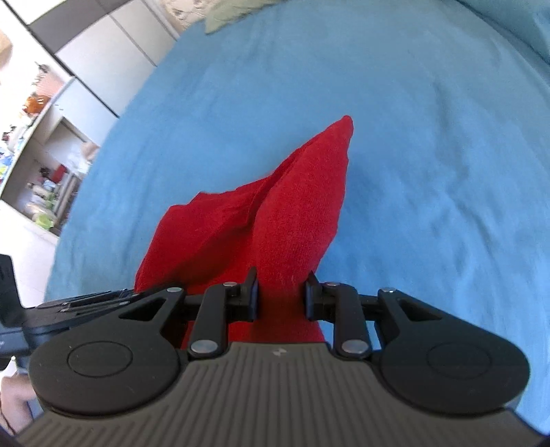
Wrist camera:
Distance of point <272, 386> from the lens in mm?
From the lens, point <272, 386> is about 46 millimeters away.
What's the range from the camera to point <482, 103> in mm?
In this image, the depth of point <482, 103> is roughly 222 millimeters.
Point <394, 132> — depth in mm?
The estimated depth of point <394, 132> from the camera is 264 millimeters.
